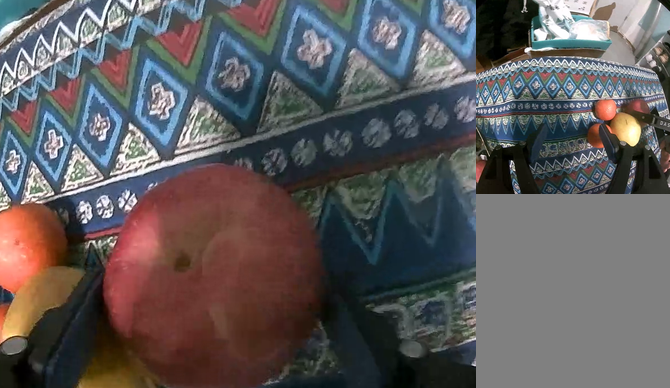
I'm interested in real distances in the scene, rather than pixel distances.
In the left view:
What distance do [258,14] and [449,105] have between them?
0.09 meters

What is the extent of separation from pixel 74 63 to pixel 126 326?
141mm

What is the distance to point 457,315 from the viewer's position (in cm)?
11.6

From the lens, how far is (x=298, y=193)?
143 millimetres

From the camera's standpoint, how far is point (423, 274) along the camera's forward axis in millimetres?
124

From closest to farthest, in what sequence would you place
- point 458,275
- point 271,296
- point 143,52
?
point 271,296
point 458,275
point 143,52

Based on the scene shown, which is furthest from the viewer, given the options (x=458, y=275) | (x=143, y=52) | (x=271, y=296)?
(x=143, y=52)

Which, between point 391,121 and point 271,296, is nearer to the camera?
point 271,296

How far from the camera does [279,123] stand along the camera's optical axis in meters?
0.15

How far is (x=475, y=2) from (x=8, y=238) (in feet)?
0.79

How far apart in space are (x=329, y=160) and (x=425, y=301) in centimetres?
7.1

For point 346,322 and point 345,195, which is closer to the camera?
point 346,322

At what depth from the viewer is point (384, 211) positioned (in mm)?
132

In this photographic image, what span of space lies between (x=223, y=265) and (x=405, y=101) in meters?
0.10

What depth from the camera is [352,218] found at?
0.14 meters

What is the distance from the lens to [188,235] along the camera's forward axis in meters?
0.09

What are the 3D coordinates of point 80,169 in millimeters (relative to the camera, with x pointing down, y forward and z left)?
(-12, 171, 83)

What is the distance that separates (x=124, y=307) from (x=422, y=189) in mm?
117

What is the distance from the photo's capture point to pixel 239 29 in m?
0.14

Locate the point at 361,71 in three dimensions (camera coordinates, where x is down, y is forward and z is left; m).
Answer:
(-0.051, 0.135, -0.053)

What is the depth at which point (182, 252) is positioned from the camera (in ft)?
0.29

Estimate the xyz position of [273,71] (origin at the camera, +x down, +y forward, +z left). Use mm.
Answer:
(-53, 145, -16)

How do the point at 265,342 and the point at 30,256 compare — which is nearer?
the point at 265,342
